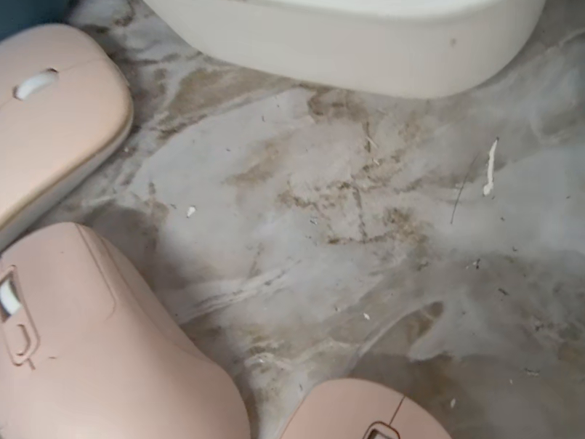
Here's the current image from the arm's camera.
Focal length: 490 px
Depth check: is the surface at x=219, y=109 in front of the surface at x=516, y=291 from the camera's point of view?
no
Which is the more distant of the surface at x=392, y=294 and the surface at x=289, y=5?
the surface at x=392, y=294
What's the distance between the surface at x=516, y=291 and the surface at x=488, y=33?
2.9 in
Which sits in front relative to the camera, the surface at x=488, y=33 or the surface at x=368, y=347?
the surface at x=488, y=33
